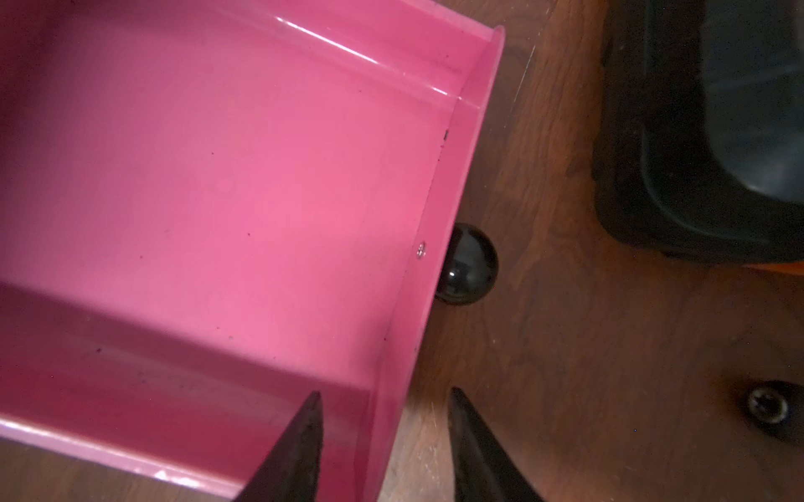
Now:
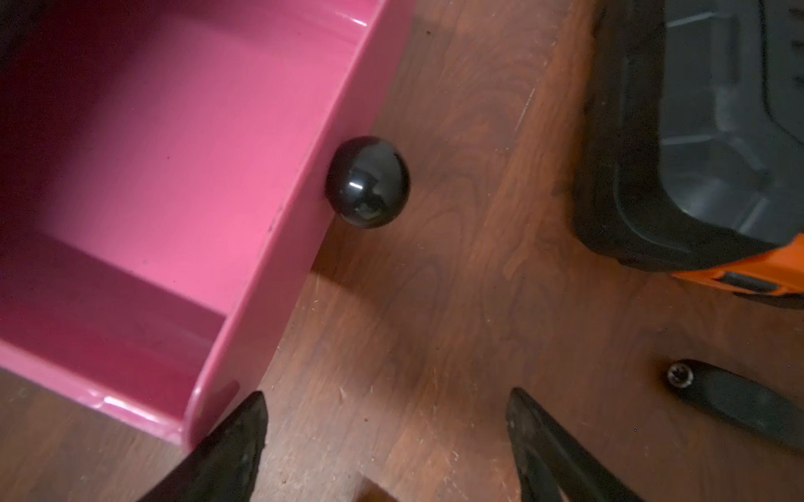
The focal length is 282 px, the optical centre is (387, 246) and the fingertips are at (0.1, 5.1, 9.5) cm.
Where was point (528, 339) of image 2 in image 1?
[546, 362]
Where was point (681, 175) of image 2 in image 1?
[743, 136]
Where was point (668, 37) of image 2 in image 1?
out of view
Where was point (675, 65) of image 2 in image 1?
out of view
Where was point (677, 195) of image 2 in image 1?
[738, 166]
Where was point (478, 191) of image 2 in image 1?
[471, 185]
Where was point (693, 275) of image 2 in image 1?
[779, 266]
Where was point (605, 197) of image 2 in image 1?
[629, 176]
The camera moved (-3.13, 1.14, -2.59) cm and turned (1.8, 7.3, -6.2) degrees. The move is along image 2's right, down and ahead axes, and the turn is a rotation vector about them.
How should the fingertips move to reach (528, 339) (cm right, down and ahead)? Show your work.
In image 1: (546, 362)
Lens distortion: small
Corrected for the turn = (546, 362) rotated by (-1.8, -7.3, 6.2) degrees = (491, 379)
Shift in y = 379 - 339 = 40 px
Pixels from centre = 379 - 246 = 133 px
Depth = (focal length · move down - pixels from centre · move ahead) / shift = (282 · 1.14 - 133 · (-2.59)) / 40 = (321.48 - (-344.47)) / 40 = 665.95 / 40 = 16.6 cm
Right of the camera ≈ 8.3 cm
Down from the camera ≈ 5.1 cm
Offset = (right, down, depth) - fingertips = (8.3, 5.1, 16.6) - (0.1, 5.1, 9.5) = (8.2, 0.0, 7.1) cm
Between the fingers? no
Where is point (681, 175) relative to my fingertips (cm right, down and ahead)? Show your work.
In image 1: (743, 136)
Lens distortion: small
Corrected for the turn = (743, 136) rotated by (-1.8, -7.3, 6.2) degrees = (667, 192)
Shift in y = 192 - 175 = 17 px
Pixels from centre = 192 - 246 = -54 px
Depth = (focal length · move down - pixels from centre · move ahead) / shift = (282 · 1.14 - (-54) · (-2.59)) / 17 = (321.48 - 139.86) / 17 = 181.62 / 17 = 10.7 cm
Right of the camera ≈ 11.2 cm
Down from the camera ≈ -2.5 cm
Offset = (right, down, depth) - fingertips = (11.2, -2.5, 10.7) - (0.1, 5.1, 9.5) = (11.1, -7.6, 1.2) cm
Between the fingers? no
